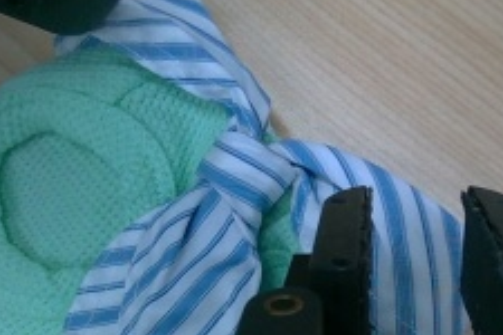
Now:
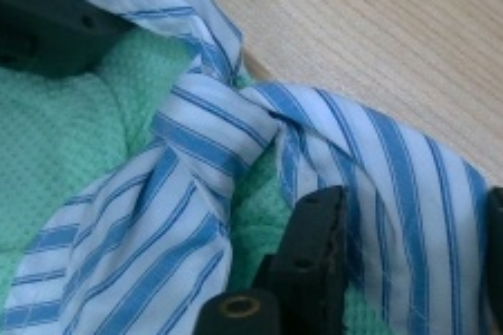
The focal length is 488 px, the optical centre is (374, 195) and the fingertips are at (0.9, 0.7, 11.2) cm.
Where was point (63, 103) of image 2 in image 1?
[120, 151]
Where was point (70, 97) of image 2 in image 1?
[125, 146]
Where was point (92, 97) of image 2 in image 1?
[145, 147]
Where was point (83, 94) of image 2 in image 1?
[137, 145]
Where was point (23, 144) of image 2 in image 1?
[84, 181]
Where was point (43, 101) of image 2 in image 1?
[102, 147]
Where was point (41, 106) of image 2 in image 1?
[100, 151]
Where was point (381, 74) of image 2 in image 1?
[364, 137]
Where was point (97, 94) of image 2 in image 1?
[148, 146]
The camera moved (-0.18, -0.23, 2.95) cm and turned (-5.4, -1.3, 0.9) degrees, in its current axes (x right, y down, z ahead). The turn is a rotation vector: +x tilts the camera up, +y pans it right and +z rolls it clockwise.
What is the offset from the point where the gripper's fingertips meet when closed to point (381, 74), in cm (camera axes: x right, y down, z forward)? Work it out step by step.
Same point in image 1: (364, 137)
Lens distortion: small
Without the rotation = (364, 137) rotated by (5.4, 1.3, -0.9) degrees = (374, 90)
Parallax in y = 90 - 74 = 16 px
Pixels from centre = 90 - 195 = -105 px
Depth = (focal length * move down - pixels from centre * move ahead) / parallax = (488 * (-0.23) - (-105) * 2.95) / 16 = (-112.24 - (-309.75)) / 16 = 197.51 / 16 = 12.3 cm
Right of the camera = (x - centre x) * depth / focal length = (381 - 374) * 12.3 / 488 = 0.2 cm
Down from the camera = (y - centre y) * depth / focal length = (74 - 195) * 12.3 / 488 = -3.0 cm
From the fingertips = (right, down, depth) - fingertips = (0.2, -3.0, 12.3) - (0.9, 0.7, 11.2) = (-0.7, -3.7, 1.1) cm
If I closed now, would that point be between the fingertips? no
